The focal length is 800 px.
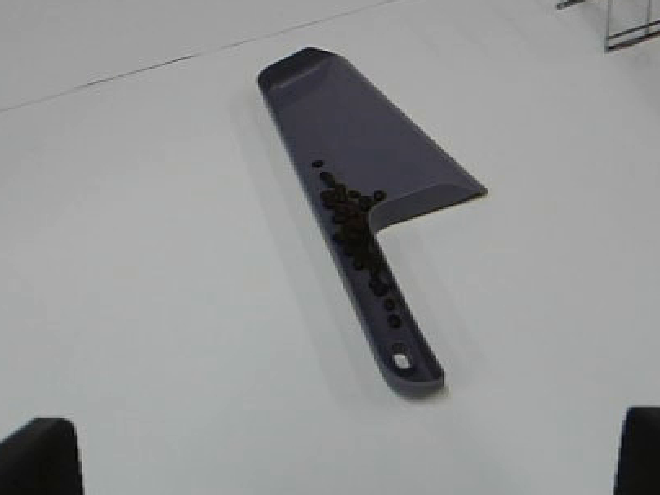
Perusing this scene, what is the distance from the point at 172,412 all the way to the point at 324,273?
5.11 inches

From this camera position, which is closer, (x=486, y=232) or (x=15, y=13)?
(x=486, y=232)

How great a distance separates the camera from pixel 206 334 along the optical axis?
0.498 meters

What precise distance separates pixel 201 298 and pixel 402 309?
0.433ft

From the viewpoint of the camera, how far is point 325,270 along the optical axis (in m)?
0.522

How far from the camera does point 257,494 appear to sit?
418mm

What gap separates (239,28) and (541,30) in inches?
10.62

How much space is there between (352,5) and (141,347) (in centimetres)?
40.3

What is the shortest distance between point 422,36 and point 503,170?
7.34 inches

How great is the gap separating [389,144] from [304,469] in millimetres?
270

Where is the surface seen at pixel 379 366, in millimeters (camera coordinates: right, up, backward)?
(28, -68, -457)

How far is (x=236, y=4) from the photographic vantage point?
2.545 feet

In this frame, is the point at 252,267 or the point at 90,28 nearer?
the point at 252,267

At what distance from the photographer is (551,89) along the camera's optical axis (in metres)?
0.623

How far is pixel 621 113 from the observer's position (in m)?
0.591

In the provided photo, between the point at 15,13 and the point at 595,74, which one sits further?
the point at 15,13

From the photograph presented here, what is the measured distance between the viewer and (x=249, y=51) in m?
0.715

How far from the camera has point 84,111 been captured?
2.237ft

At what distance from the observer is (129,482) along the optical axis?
0.433 metres

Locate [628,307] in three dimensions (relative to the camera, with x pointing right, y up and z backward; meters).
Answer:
(0.173, -0.035, -0.467)

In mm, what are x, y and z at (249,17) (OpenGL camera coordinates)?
(-75, 214, -757)
